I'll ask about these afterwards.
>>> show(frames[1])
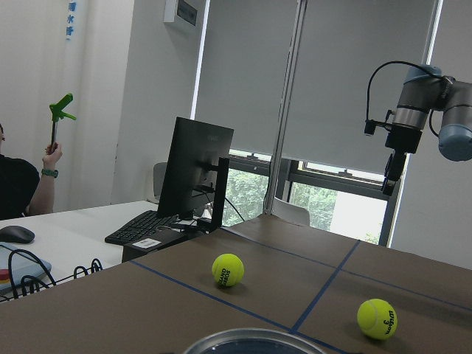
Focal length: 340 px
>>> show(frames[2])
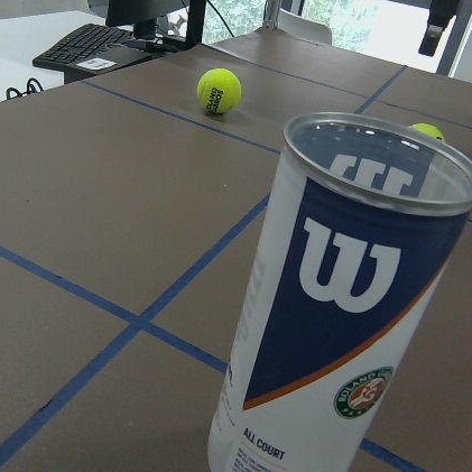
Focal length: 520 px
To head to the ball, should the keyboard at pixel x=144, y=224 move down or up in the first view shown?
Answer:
down
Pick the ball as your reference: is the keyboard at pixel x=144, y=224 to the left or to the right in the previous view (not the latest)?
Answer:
left
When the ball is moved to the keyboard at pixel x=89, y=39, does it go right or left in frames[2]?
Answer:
left
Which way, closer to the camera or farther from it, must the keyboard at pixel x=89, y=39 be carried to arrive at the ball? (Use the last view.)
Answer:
closer
